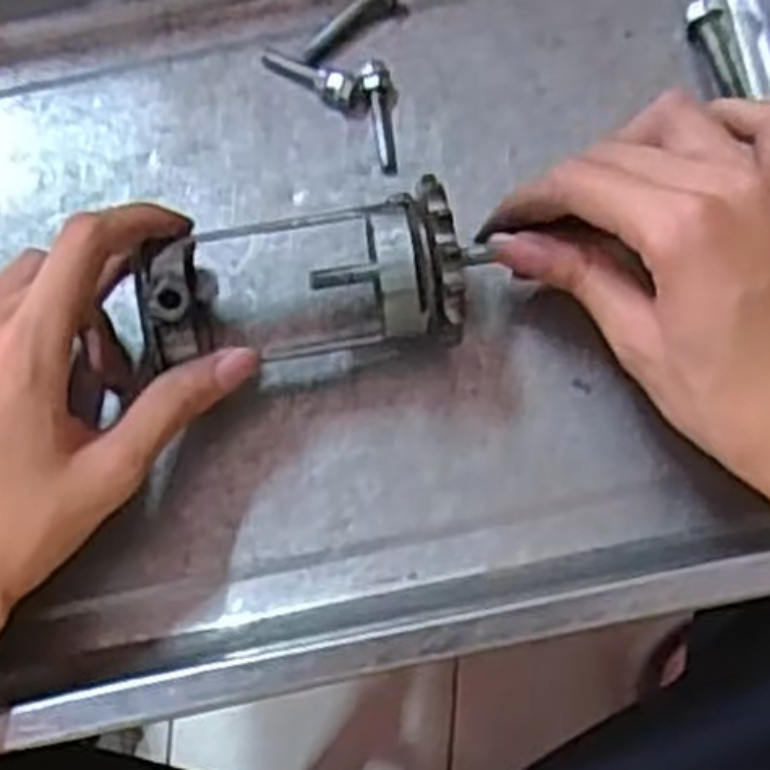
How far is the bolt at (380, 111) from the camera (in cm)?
44.6
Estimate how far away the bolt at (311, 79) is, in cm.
44.9
